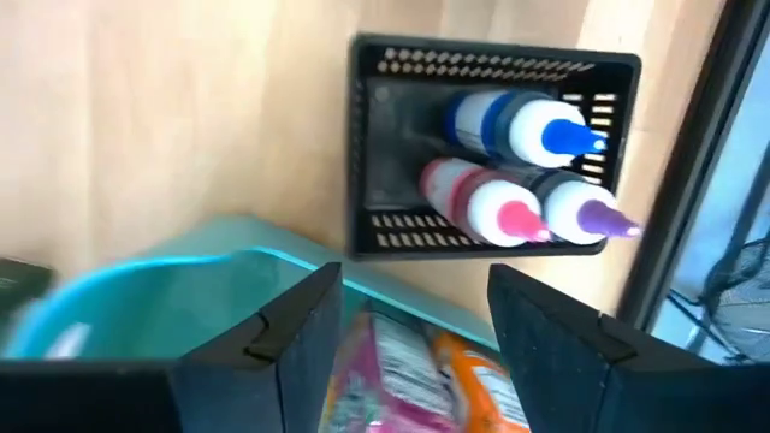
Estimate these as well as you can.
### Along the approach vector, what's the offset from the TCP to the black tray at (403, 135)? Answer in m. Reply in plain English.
Measured along the approach axis, the fingertips are short of the black tray at (403, 135) by 0.153 m.

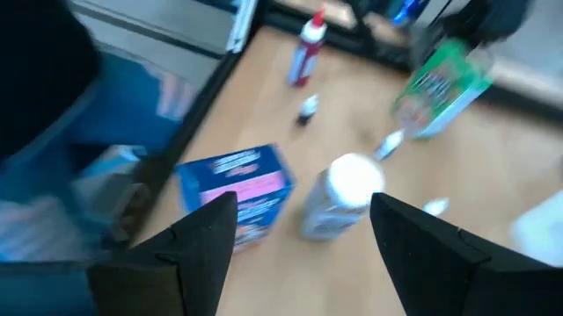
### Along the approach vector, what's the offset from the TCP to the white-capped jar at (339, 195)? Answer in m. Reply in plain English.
Measured along the approach axis, the fingertips are short of the white-capped jar at (339, 195) by 0.114 m.

